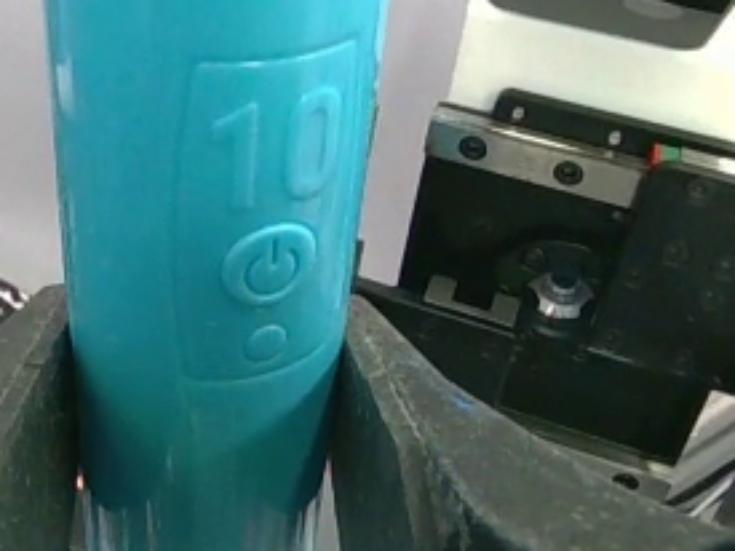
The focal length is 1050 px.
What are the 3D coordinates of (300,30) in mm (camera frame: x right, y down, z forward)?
(-6, -21, 90)

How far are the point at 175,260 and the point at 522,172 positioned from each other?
134mm

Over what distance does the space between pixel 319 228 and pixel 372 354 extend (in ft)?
0.059

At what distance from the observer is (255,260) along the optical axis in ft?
0.342

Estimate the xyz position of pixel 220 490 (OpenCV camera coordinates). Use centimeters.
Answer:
(-1.7, 2.5, 12.3)

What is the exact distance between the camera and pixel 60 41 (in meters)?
0.094

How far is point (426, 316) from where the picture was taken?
244 mm

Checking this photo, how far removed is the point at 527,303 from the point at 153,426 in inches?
5.59

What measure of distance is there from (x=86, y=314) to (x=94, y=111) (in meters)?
0.028

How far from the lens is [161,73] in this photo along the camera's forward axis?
9.0 cm

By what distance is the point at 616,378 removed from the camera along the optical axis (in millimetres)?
249

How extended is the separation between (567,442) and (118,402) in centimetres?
16.2

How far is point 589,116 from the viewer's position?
22.0 centimetres

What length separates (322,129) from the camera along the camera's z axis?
0.099 meters

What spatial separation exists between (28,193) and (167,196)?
0.627 meters

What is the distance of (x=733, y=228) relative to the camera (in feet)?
0.696

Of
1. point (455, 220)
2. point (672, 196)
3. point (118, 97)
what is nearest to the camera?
point (118, 97)

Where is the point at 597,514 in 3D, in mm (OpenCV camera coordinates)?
(16, 16, 77)

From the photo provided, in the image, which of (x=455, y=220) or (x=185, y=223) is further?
(x=455, y=220)

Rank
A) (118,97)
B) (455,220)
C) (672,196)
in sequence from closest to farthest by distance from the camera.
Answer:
1. (118,97)
2. (672,196)
3. (455,220)

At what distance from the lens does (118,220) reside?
0.335 feet

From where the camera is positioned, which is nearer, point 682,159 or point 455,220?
point 682,159

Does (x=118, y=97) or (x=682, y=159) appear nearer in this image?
(x=118, y=97)
